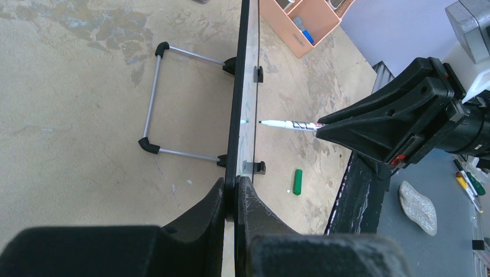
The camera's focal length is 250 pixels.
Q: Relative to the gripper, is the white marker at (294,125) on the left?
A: no
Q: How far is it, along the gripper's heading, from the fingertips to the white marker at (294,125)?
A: 13 cm
